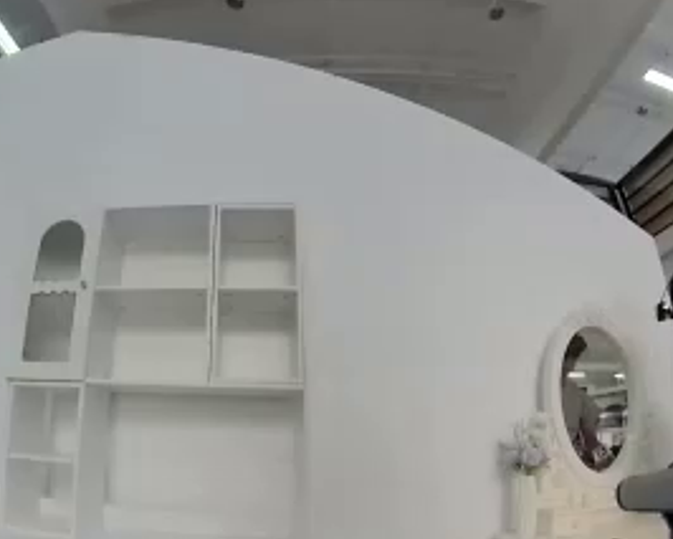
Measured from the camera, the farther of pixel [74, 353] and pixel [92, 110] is pixel [92, 110].
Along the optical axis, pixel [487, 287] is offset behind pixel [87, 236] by 0.49 m.
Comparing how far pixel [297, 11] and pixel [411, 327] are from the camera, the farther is pixel [297, 11].
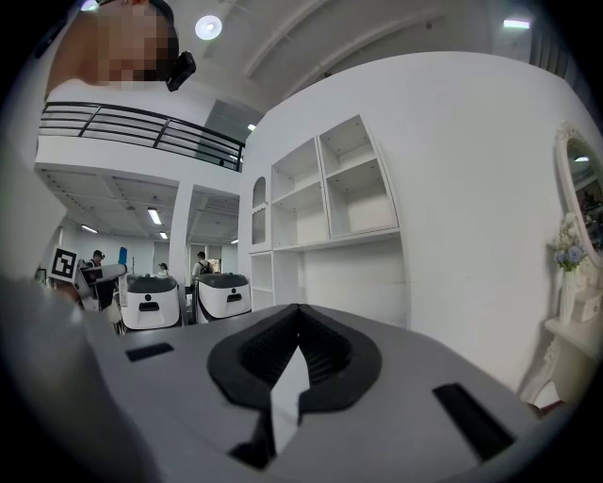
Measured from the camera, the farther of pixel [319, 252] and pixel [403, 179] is pixel [319, 252].
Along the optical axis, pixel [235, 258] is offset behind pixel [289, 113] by 5.07 m.
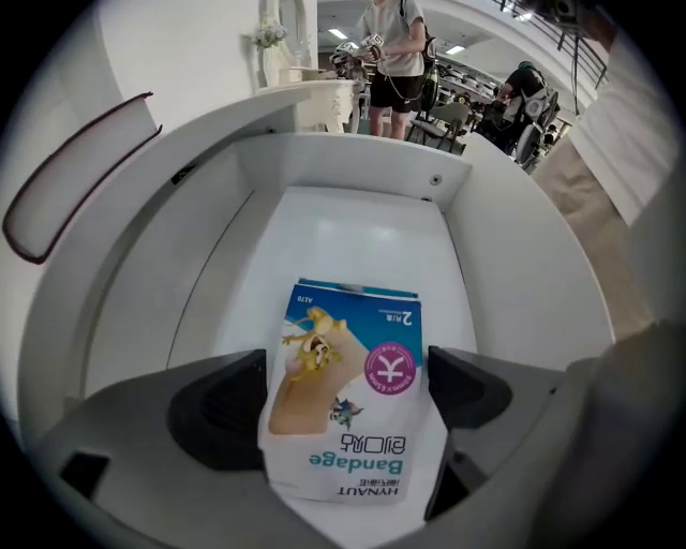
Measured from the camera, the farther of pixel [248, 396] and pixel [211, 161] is pixel [211, 161].
